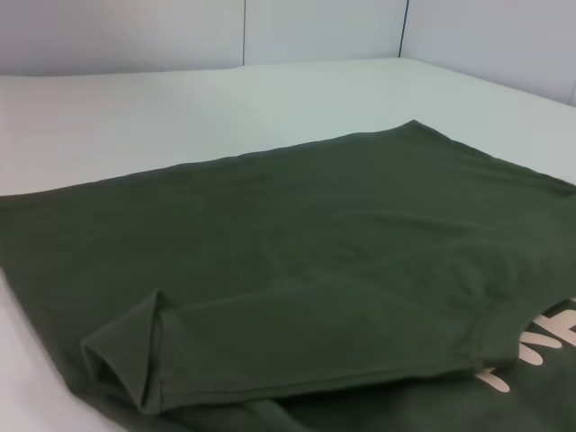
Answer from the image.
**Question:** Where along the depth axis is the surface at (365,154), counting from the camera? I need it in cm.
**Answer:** about 60 cm

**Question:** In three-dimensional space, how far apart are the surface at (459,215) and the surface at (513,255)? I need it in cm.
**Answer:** about 7 cm

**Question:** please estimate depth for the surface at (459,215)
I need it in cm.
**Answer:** about 47 cm

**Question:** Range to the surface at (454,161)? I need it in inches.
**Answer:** about 23 in

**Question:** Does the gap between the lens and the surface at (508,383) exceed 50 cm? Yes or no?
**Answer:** no

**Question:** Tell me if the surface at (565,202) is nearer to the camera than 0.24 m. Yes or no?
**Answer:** no

